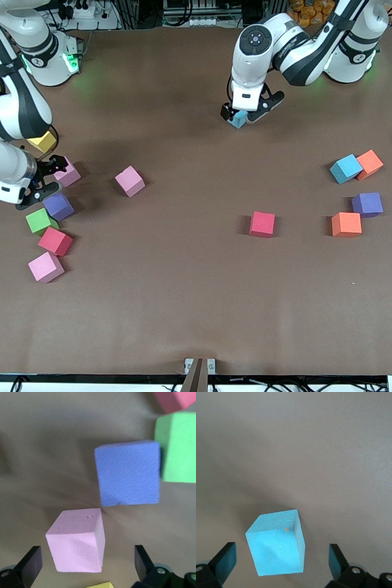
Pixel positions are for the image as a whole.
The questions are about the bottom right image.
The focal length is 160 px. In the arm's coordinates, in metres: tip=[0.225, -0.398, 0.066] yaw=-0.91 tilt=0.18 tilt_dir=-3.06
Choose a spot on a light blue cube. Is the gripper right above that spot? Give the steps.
Light blue cube: at (277, 545)
Spot straight below the gripper: (284, 544)
Gap right in the picture ~ -0.009 m
Gap up in the picture ~ -0.002 m
Picture right, in the arm's axes = (cos(yaw), sin(yaw)) = (cos(-0.91), sin(-0.91)) = (0.614, -0.790)
Picture up, in the arm's axes = (-sin(yaw), cos(yaw)) = (0.790, 0.614)
Move = gap right * picture right + gap up * picture up = -0.009 * (0.614, -0.790) + (-0.002) * (0.790, 0.614) = (-0.007, 0.006) m
New position = tip + move = (0.225, -0.398) + (-0.007, 0.006) = (0.218, -0.392) m
Length of the move = sqrt((-0.007)**2 + 0.006**2) = 0.009 m
Lined up (within 0.02 m)? 0.009 < 0.02, so yes
